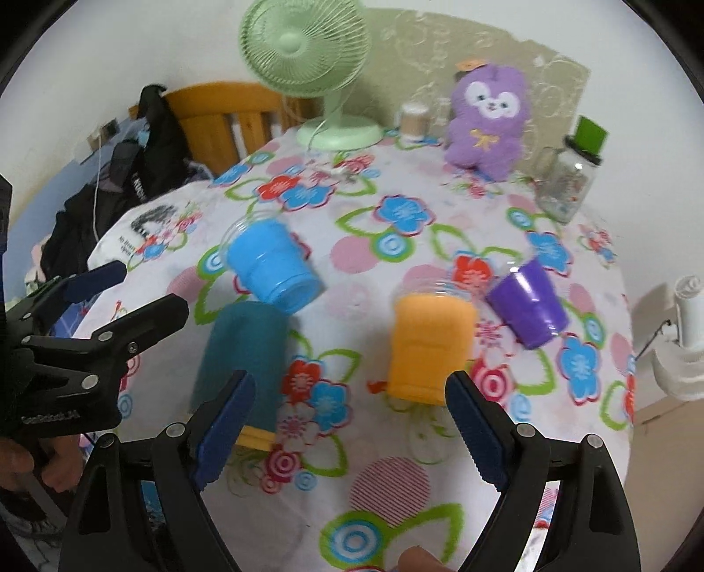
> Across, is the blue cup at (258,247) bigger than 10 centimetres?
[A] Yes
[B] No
B
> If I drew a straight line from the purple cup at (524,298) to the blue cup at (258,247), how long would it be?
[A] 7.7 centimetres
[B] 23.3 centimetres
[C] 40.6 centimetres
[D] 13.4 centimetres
B
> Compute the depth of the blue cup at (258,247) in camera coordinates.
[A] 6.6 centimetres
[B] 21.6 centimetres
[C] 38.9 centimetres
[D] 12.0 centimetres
B
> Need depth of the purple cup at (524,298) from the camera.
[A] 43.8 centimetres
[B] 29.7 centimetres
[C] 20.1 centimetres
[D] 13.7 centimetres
C
